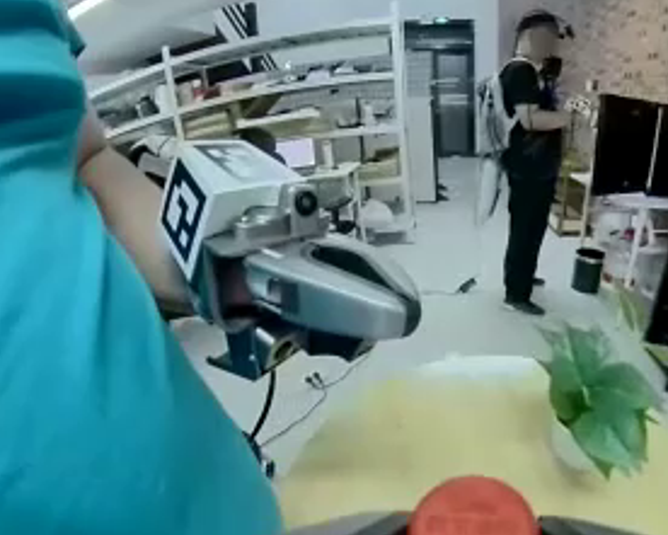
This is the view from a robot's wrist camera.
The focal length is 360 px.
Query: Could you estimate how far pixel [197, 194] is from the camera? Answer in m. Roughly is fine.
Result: I'd say 0.26 meters.
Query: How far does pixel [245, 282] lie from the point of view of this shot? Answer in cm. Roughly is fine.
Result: It's about 26 centimeters away.
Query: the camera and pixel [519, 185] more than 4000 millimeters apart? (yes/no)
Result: no
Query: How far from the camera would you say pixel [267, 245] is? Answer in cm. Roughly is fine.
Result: The depth is 25 centimeters.
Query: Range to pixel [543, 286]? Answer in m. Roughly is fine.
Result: About 2.32 meters.
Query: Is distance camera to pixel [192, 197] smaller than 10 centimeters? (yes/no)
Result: no
